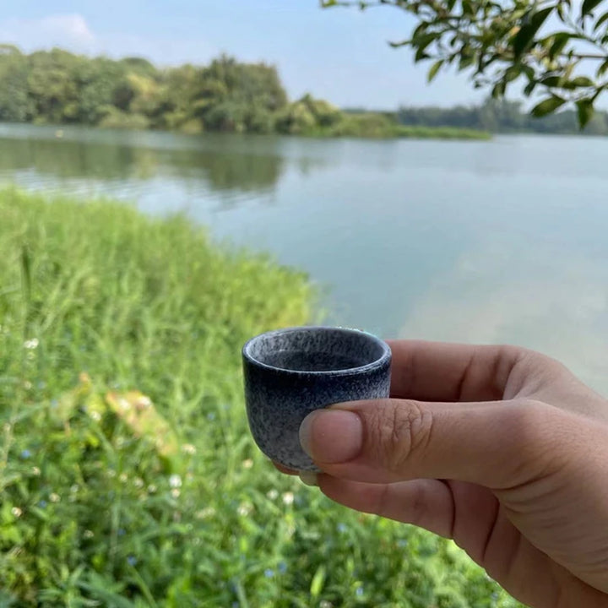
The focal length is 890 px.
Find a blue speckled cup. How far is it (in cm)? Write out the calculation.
Pixel: (306, 382)
Endpoints: (249, 421), (374, 337)
Span in the image = √((374 - 249)² + (421 - 337)²) = 151 px
Physical span ≈ 5.1 cm
Distance from the camera = focal length · physical span / span in the image = 890 · 5.1 / 151 = 30.1 cm
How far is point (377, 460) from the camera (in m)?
0.287
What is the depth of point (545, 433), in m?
0.273
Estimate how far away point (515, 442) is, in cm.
27.2
